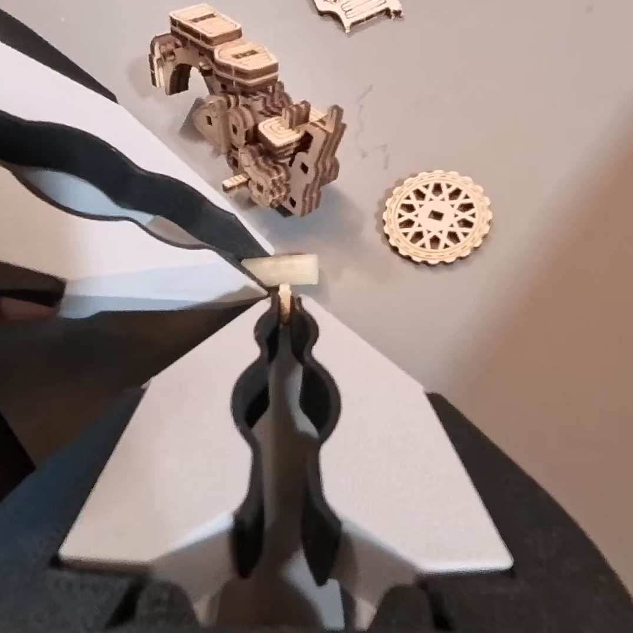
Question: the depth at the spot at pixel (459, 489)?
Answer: 75 millimeters

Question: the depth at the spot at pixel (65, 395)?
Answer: 164 millimeters

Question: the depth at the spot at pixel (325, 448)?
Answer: 81 millimeters

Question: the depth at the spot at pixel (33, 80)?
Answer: 128 millimeters

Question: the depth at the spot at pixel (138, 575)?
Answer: 60 millimeters

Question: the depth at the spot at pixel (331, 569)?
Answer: 74 millimeters

